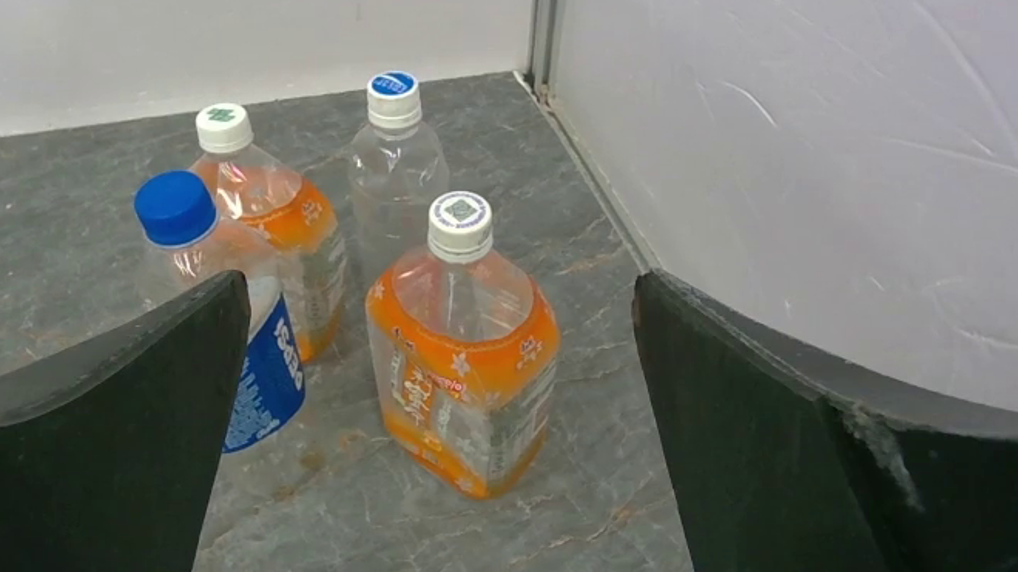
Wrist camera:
The longer of the orange bottle at (461, 318) and the white cap at (461, 210) in real life is the orange bottle.
Sliding the white cap at (461, 210) over to the orange bottle at (461, 318) would move it in the image in this vertical direction: down.
The way the unlabelled bottle at (398, 171) must go, vertically in the frame, to land at the orange bottle at (461, 318) is down.
